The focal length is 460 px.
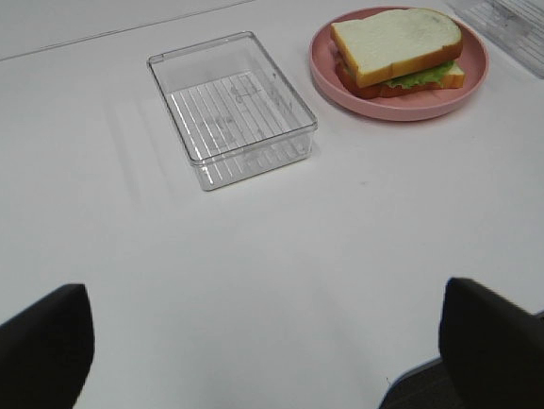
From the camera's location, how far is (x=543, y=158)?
0.483 meters

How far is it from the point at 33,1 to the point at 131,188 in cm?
46.0

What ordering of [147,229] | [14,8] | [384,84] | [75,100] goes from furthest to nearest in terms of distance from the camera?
[14,8] > [75,100] > [384,84] > [147,229]

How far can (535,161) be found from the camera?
0.481 m

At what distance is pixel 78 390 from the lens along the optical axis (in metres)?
0.113

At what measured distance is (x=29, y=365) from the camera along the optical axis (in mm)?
91

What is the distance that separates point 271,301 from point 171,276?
0.091 metres

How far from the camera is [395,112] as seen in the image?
50.4cm

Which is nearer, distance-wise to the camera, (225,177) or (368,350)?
(368,350)

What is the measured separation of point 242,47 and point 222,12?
0.510 feet

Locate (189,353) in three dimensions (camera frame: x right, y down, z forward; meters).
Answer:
(-0.064, 0.115, 0.365)

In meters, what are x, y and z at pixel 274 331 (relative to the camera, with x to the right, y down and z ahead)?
(0.002, 0.100, 0.374)

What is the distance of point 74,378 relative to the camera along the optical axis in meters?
0.110

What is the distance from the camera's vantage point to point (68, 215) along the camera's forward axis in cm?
45.5

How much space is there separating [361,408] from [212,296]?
144mm

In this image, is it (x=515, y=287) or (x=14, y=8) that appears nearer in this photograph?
(x=515, y=287)

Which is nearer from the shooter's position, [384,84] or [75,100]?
[384,84]

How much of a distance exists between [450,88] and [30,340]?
0.545 m

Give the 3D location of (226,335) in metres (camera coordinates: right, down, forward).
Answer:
(-0.036, 0.104, 0.373)

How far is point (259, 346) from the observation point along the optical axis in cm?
36.7

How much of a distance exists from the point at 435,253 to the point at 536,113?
23.8 centimetres

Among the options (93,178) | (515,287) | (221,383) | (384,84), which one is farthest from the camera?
(384,84)

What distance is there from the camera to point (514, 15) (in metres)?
0.570
